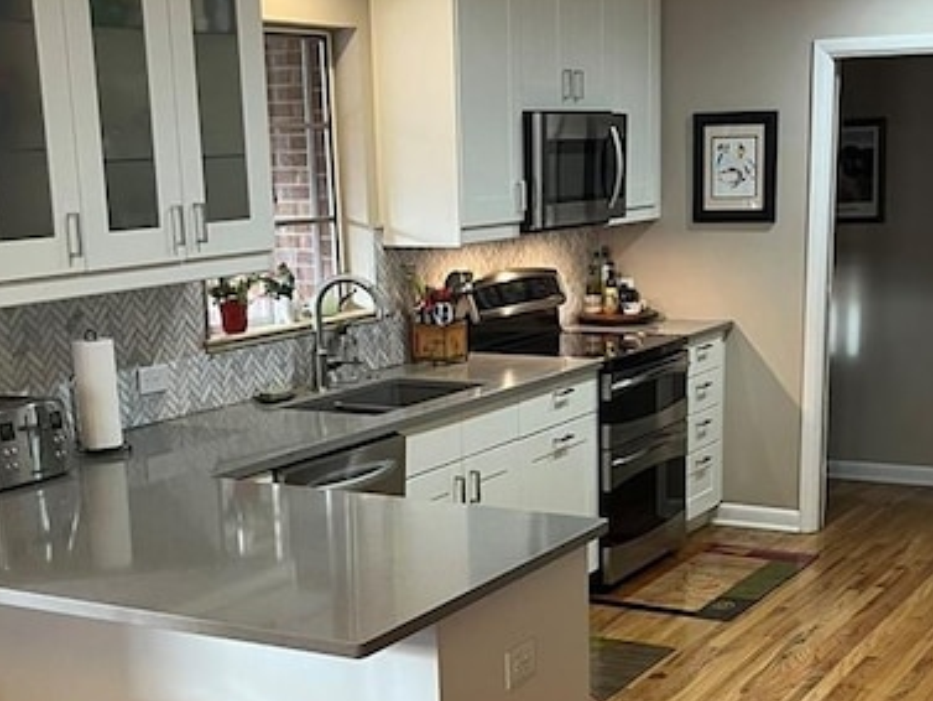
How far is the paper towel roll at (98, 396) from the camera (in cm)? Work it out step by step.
Opposite edges: (90, 337), (102, 453)
Real size ≈ 30.5 cm
Size in the image = sqrt((102 - 90)^2 + (453 - 337)^2) = 117 px
Focal length ≈ 1510 px
Depth = focal length * real size / size in the image = 1510 * 30.5 / 117 = 393.6 cm
